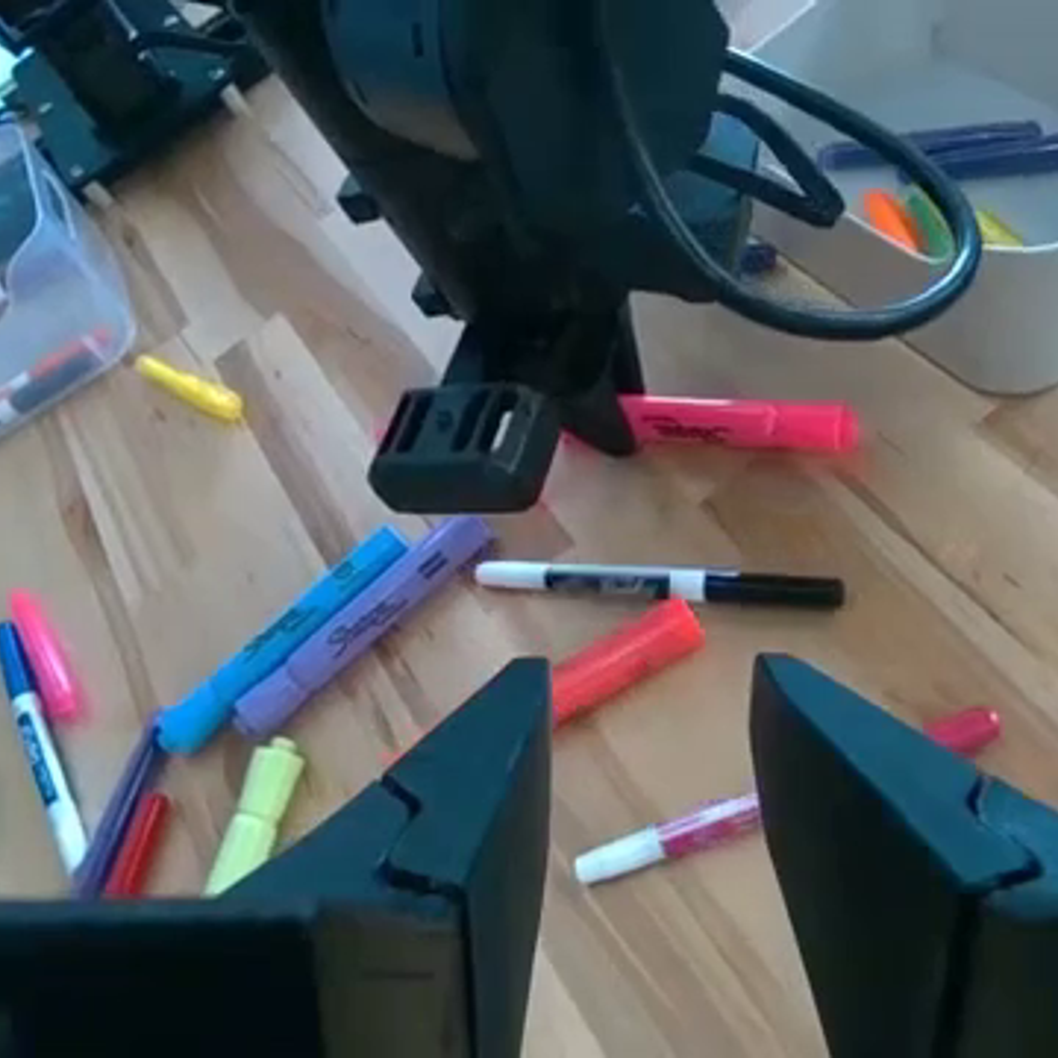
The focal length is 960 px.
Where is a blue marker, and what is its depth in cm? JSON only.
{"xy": [189, 721], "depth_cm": 36.2}
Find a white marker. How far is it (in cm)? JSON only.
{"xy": [39, 747], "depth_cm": 38.6}
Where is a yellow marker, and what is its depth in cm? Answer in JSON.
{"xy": [274, 768], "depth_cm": 34.2}
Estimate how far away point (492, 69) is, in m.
0.182
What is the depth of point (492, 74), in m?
0.182
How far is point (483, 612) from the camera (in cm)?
36.4
